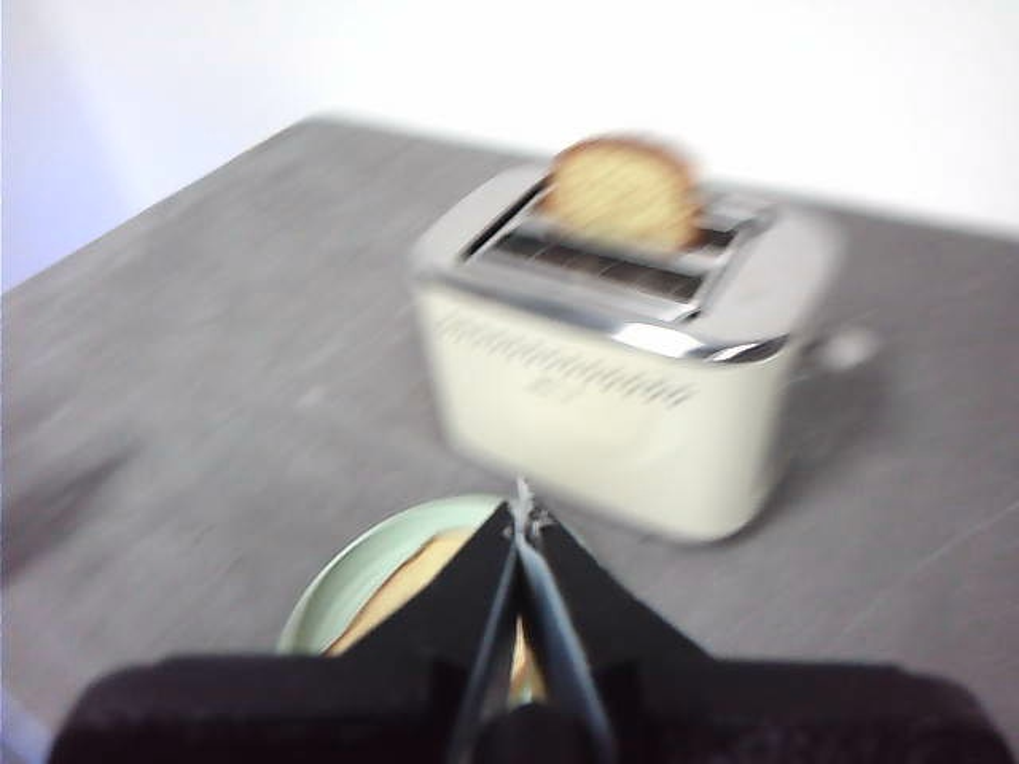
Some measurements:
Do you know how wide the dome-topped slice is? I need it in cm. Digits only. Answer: 6.7
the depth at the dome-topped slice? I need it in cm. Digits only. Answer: 45.2
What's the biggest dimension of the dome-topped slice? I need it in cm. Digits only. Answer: 10.4
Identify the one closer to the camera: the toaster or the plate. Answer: toaster
